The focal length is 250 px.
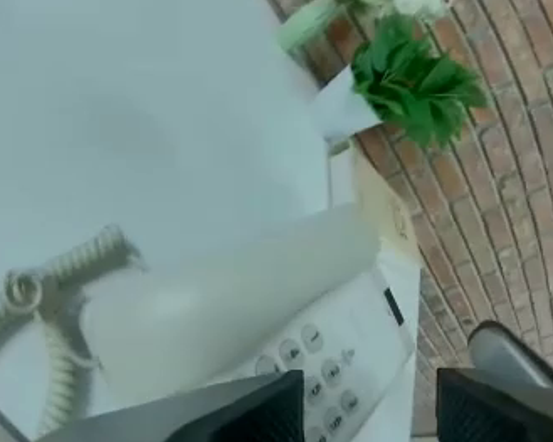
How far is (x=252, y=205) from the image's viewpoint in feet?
0.814

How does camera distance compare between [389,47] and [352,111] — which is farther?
[352,111]

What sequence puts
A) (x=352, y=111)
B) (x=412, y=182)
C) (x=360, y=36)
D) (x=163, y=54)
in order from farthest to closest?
1. (x=412, y=182)
2. (x=360, y=36)
3. (x=352, y=111)
4. (x=163, y=54)

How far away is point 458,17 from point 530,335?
928 millimetres

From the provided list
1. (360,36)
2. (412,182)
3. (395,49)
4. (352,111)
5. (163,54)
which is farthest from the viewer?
(412,182)

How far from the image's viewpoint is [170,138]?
0.212m

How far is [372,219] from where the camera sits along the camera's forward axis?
32.4cm

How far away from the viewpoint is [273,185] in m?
0.280

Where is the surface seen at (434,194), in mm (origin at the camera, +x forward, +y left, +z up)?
(500, -350, 69)

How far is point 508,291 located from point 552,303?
16.8 cm

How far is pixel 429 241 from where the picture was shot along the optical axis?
21.69 inches

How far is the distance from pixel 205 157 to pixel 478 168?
525 millimetres

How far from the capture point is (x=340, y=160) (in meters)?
0.376

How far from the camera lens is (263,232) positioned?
243 millimetres

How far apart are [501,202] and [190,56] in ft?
2.054

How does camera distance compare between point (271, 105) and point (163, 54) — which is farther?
point (271, 105)

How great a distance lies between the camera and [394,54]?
11.86 inches

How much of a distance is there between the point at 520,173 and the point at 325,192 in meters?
0.446

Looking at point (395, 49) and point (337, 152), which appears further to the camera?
point (337, 152)

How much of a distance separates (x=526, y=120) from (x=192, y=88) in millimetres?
579

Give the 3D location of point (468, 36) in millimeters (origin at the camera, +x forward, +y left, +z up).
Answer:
(339, -326, 373)

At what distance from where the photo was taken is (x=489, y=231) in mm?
461

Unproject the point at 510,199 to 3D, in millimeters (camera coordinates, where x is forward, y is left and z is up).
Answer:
(409, -508, 64)
